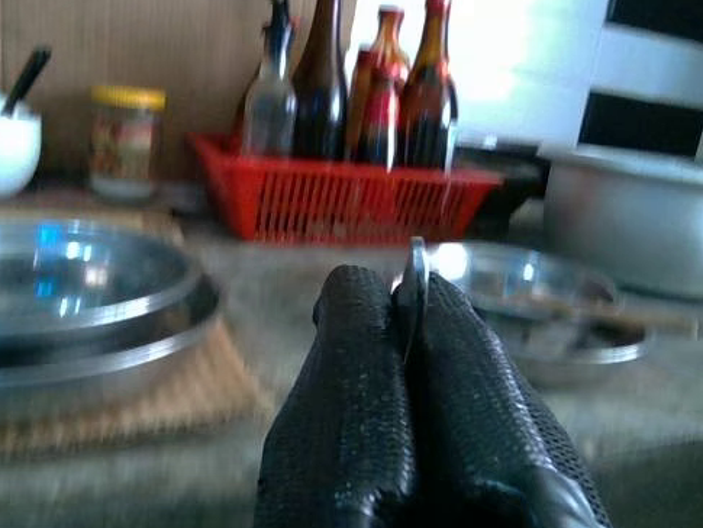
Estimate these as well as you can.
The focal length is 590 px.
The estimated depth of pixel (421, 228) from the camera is 63.2cm.
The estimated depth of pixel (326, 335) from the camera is 7.6cm.
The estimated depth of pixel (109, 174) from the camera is 61.0cm.
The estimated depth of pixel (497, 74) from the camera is 87.6cm.
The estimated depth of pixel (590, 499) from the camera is 5.9cm.
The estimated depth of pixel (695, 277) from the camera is 57.4cm.
